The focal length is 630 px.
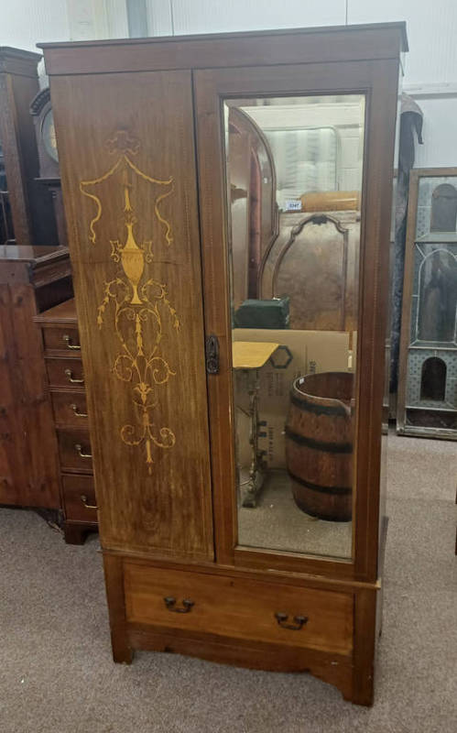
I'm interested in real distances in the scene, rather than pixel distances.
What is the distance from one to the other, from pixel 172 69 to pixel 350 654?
158cm

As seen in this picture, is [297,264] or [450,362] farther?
[450,362]

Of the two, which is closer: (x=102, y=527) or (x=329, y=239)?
(x=329, y=239)

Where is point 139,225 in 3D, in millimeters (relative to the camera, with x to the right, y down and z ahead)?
(-217, -343, 1528)

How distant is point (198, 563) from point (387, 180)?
115 cm

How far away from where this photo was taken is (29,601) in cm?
228

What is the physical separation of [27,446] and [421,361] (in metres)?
2.07

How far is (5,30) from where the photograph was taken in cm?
348

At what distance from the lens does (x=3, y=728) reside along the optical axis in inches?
68.7

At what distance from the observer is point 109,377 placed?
1690 millimetres

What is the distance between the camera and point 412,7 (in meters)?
3.02

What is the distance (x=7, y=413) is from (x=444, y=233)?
90.5 inches

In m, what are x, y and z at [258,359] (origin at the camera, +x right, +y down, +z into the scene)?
(0.08, -0.02, 1.63)

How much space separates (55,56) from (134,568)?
4.56 ft

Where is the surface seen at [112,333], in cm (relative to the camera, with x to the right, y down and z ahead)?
(-31, -9, 165)

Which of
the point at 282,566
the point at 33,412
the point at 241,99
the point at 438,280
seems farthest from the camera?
the point at 438,280

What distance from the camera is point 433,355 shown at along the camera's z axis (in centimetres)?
337

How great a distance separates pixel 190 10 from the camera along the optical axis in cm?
319

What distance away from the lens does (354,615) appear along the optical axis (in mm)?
1710

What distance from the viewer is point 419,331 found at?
3.37 m

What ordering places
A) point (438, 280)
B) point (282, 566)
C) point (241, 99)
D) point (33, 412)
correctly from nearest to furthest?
point (241, 99)
point (282, 566)
point (33, 412)
point (438, 280)

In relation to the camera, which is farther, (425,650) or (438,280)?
(438,280)

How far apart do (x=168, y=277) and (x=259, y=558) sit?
81cm
